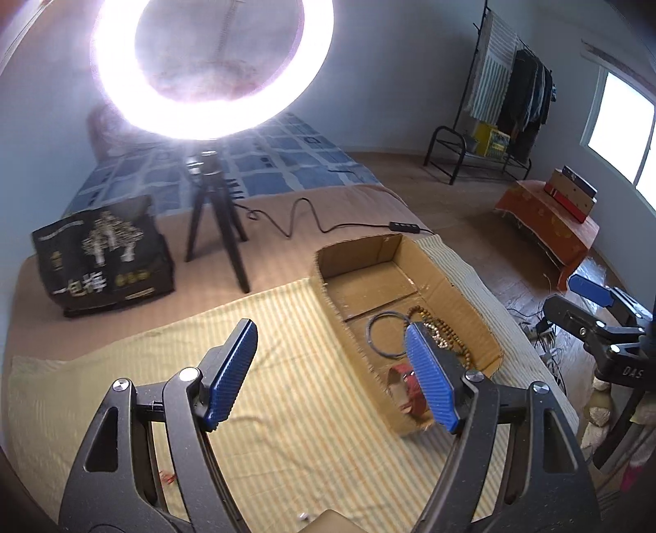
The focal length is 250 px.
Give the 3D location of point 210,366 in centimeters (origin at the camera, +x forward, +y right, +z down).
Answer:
(7.8, -4.2, 3.9)

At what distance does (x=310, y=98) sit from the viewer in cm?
140.6

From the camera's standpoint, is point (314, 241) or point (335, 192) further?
point (335, 192)

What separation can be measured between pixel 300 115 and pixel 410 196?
87.9cm

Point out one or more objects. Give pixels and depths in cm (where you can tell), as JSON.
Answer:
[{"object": "bangle", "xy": [386, 332]}, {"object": "beads", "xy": [445, 334], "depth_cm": 33.7}, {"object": "box", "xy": [451, 283], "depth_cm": 33.9}]

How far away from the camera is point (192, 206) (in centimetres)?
51.2

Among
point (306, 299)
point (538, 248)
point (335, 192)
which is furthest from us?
point (538, 248)

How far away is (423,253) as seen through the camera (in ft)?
1.234

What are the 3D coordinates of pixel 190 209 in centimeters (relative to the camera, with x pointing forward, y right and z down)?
(50.2, -31.1, -11.1)

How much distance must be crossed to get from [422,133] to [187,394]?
2355mm

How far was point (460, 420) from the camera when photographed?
5.6cm

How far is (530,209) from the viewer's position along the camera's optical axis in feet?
3.926

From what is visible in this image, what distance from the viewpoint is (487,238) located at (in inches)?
48.23

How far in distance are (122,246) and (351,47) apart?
5.638ft

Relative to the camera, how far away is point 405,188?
1.480 m

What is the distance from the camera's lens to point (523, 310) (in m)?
0.857

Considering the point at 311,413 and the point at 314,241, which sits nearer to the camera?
the point at 311,413

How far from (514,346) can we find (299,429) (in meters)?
0.379
